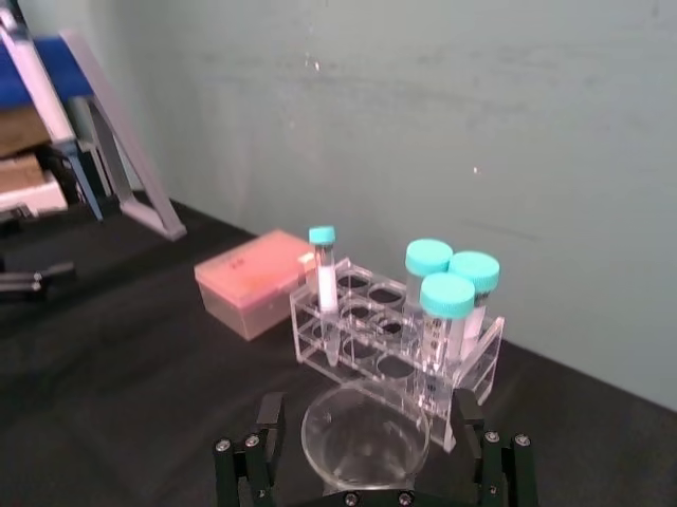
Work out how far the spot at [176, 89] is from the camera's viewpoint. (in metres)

It's 1.114 metres away.

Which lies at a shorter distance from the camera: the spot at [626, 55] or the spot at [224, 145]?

Looks like the spot at [626, 55].

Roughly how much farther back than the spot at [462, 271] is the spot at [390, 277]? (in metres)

Looks like 0.582 metres.

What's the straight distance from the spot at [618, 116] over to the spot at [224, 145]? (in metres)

Approximately 0.859 metres.

